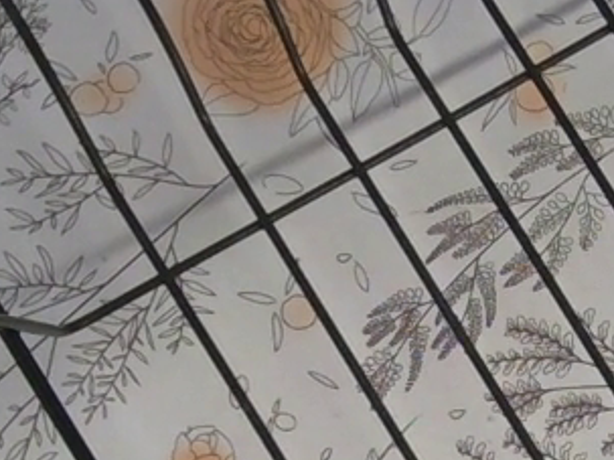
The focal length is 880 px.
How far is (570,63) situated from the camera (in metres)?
0.246

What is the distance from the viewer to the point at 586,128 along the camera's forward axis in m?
0.242

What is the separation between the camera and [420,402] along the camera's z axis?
225 mm

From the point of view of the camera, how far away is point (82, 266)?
22.9cm

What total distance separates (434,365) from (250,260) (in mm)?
56

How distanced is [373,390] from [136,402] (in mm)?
60

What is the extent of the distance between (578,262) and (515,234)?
0.019 meters

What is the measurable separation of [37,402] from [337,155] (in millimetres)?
99

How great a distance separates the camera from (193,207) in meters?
0.233

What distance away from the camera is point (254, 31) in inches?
9.59

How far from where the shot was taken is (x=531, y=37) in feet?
0.809

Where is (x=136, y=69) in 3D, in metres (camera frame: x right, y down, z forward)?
(-0.044, -0.041, 0.240)

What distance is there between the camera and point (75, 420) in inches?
8.71

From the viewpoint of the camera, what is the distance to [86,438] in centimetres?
22.1

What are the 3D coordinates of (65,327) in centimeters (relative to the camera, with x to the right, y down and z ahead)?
(-6.0, 2.5, 22.5)

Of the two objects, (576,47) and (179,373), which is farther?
(576,47)

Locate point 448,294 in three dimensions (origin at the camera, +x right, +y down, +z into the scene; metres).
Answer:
(0.038, 0.017, 0.231)

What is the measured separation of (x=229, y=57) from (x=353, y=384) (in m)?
0.092

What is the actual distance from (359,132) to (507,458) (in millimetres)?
95
